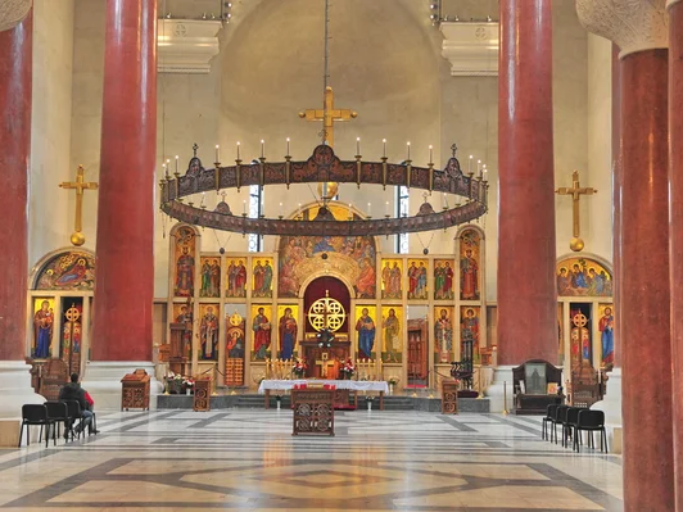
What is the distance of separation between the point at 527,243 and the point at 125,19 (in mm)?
9749

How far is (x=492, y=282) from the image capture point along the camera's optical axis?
3030cm

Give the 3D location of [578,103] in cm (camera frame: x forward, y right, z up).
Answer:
(3233, 742, 479)

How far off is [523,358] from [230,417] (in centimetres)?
614

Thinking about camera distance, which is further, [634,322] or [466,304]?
[466,304]

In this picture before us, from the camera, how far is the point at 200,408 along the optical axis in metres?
22.5

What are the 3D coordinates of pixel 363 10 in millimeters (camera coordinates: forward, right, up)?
(34072, 743, 8113)

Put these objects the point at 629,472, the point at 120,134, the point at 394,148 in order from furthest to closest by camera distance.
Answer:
the point at 394,148, the point at 120,134, the point at 629,472

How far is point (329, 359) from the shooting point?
94.1 feet

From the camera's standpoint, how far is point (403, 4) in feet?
110

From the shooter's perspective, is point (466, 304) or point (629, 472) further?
point (466, 304)

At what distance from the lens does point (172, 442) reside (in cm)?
1449

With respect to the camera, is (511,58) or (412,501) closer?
(412,501)

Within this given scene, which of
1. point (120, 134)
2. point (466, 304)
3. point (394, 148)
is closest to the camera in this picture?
point (120, 134)

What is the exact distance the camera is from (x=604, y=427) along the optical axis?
530 inches

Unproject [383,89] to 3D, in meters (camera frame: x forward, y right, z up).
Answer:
(35.48, 1.44, 5.75)

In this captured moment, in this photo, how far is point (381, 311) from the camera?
28.9m

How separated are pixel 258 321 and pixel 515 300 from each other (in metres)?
9.50

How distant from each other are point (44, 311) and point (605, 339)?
50.6 feet

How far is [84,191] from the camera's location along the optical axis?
102 feet

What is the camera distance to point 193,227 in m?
28.8

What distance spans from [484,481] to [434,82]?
24.7 metres

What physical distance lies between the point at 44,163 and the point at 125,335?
948cm
